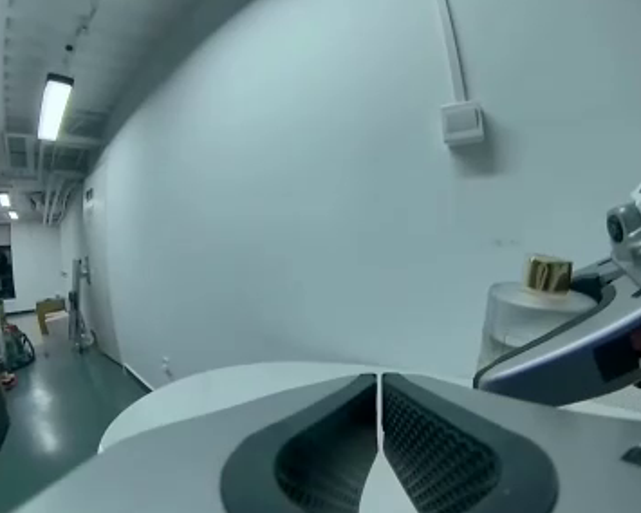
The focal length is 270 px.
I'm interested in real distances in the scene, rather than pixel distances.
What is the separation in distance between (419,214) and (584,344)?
0.56 meters

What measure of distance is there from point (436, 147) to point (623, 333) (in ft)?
1.94

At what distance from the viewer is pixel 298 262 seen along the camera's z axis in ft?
2.79

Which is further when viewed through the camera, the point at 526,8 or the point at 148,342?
the point at 148,342

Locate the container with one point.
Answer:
[542,309]

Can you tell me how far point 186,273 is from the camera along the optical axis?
1330 millimetres

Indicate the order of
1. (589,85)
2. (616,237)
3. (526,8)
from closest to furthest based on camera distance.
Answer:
(616,237) < (589,85) < (526,8)

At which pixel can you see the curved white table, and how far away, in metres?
(237, 392), 0.655 metres

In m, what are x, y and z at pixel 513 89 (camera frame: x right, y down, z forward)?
(0.408, -0.373, 0.439)

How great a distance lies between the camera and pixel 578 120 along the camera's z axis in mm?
364

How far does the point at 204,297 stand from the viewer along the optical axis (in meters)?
1.23

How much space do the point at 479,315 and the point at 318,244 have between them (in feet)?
1.55

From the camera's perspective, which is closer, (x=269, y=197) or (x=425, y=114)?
(x=425, y=114)

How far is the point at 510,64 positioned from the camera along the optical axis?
43.4cm

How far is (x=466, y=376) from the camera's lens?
553 mm

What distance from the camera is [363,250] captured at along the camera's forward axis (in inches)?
27.76

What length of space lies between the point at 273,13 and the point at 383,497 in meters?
1.48

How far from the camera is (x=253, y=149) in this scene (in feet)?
3.13

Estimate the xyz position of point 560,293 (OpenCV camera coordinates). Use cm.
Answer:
(13.8, 2.4, 12.0)
